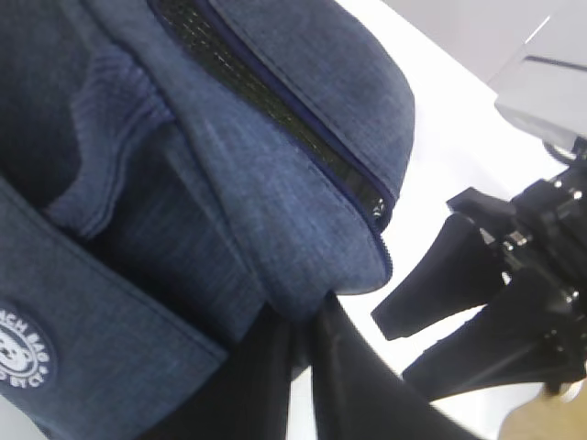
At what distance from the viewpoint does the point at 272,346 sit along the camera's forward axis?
88mm

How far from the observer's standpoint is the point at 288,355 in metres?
0.091

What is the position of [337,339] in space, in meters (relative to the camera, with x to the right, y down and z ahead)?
(0.009, 0.027, 0.090)

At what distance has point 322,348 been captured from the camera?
8.8 centimetres

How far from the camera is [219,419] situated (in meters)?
0.065

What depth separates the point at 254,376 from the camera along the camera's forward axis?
78 millimetres

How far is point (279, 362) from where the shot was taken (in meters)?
0.084

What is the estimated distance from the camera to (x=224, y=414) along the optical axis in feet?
0.219

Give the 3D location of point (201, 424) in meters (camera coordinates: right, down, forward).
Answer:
(-0.013, 0.031, 0.064)

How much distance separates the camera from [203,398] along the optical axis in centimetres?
7.2

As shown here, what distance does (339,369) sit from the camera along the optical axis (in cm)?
8.0
